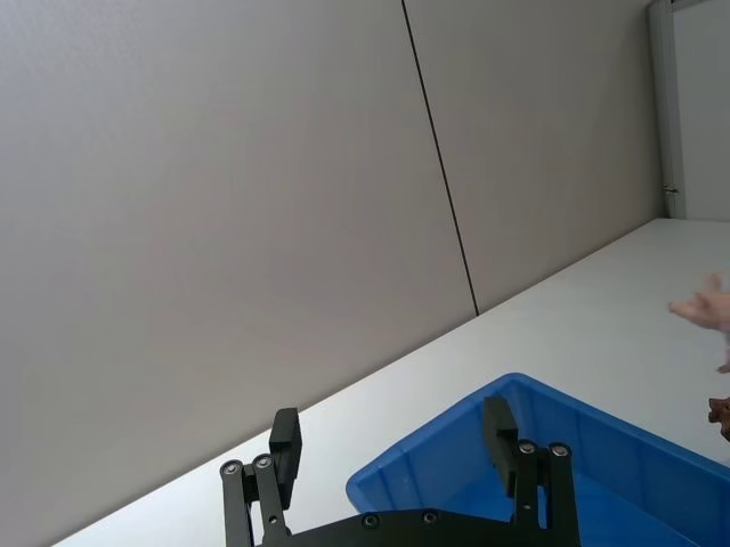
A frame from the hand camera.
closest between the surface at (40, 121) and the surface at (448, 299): the surface at (40, 121)
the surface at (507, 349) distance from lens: 55.1 cm
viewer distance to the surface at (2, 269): 38.8 cm
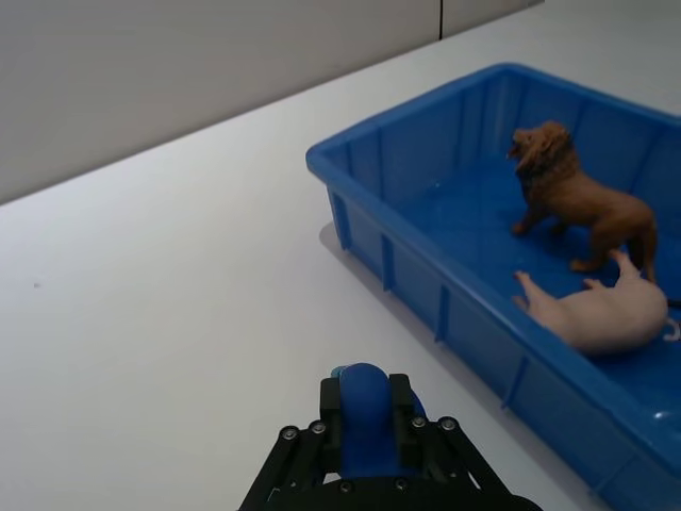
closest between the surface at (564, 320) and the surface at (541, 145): the surface at (564, 320)
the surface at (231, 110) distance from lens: 43.8 cm
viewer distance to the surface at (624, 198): 21.2 cm
